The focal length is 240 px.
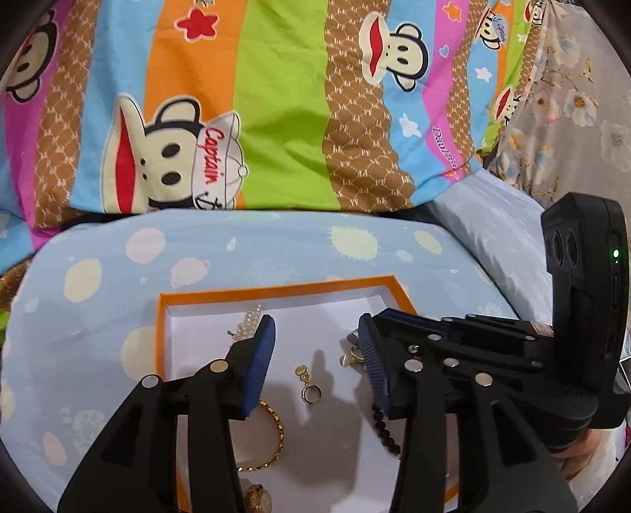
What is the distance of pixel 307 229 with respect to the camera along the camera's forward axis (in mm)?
291

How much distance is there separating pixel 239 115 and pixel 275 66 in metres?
0.100

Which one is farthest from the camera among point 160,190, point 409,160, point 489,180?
point 489,180

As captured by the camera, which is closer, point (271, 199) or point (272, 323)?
point (272, 323)

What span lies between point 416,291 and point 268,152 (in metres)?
0.276

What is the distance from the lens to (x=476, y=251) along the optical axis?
34.6 cm

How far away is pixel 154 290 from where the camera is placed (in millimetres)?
178

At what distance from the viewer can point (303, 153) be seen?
1.162 feet

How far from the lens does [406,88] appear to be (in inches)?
16.09

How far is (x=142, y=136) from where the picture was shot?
213mm

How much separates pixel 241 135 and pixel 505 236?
0.515 m

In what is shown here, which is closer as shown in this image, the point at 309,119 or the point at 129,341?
the point at 129,341

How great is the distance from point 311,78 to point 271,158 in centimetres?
15.0

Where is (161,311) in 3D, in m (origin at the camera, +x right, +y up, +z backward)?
(-0.109, -0.039, -0.145)

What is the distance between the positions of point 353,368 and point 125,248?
24.9 centimetres

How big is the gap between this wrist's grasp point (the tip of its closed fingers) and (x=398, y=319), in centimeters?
6.0

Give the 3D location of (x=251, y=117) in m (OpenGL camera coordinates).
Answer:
(-0.090, 0.195, -0.293)

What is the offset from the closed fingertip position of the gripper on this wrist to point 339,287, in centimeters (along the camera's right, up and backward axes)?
(2.1, 0.8, -7.9)

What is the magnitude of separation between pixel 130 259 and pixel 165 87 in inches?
8.85

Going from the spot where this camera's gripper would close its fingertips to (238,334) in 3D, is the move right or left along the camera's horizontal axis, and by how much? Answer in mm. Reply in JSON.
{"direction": "left", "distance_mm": 56}

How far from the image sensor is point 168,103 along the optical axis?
8.83 inches

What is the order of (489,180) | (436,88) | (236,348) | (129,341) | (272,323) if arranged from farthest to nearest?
(489,180) > (436,88) > (129,341) > (272,323) > (236,348)

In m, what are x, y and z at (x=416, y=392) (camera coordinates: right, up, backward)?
(0.032, -0.043, -0.063)

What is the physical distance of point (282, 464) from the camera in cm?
11.5

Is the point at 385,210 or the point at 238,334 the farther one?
the point at 385,210

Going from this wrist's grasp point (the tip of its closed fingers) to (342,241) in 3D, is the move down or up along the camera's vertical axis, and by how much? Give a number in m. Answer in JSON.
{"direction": "up", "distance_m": 0.053}

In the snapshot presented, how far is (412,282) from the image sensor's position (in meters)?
0.273
